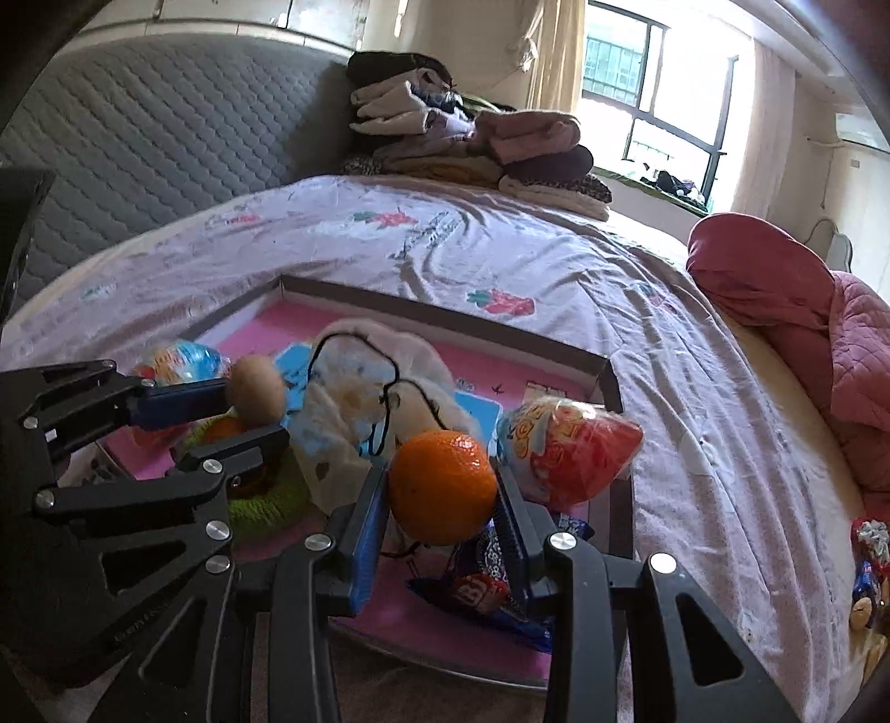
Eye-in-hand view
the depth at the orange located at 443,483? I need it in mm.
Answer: ~99 millimeters
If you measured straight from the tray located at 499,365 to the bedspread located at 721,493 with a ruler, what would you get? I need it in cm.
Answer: ~19.8 centimeters
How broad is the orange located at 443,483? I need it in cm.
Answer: ~3.5 centimeters
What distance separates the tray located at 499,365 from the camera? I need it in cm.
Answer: ~25.7 centimeters
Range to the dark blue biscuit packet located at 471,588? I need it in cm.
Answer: ~10.5 centimeters
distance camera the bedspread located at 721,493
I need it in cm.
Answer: ~17.2 centimeters
